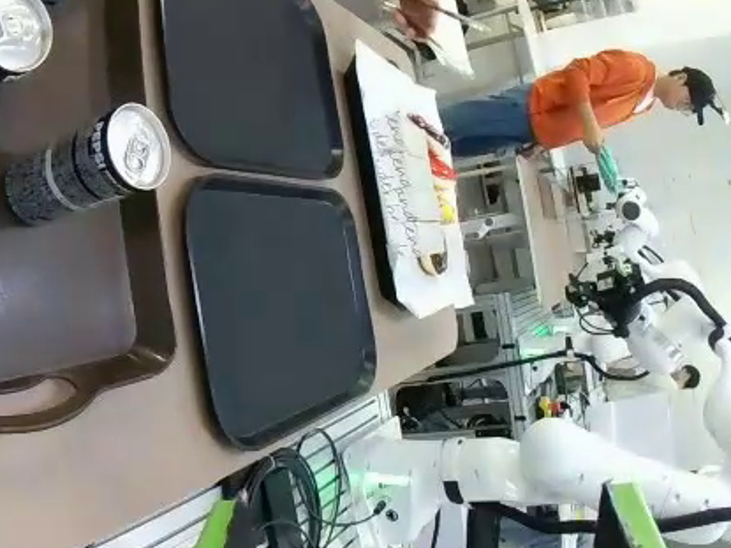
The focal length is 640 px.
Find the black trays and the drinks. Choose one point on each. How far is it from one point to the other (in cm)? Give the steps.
Black trays: at (275, 309), depth ~ 65.9 cm
Drinks: at (87, 164), depth ~ 33.0 cm
Gap in the image plane ~ 10.3 cm
Depth gap = 65.9 - 33.0 = 32.9 cm
Total distance = sqrt(gap in the image plane**2 + depth gap**2) = sqrt(10.3**2 + 32.9**2) = 34.5 cm
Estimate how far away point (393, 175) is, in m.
0.898
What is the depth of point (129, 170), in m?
0.335
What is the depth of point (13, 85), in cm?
38.3
